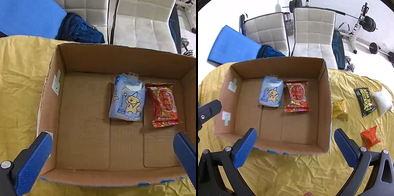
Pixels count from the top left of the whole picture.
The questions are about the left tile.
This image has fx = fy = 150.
Q: Give your best guess for how wide the light blue tissue pack @ column 127, row 100 is.
A: 7.3 centimetres
Q: checking depth order, the blue mat @ column 19, row 3 or the red snack packet @ column 164, row 104 nearer the camera?
A: the red snack packet
Q: From where this photo was taken, how far away is the light blue tissue pack @ column 127, row 100?
A: 31.4 centimetres
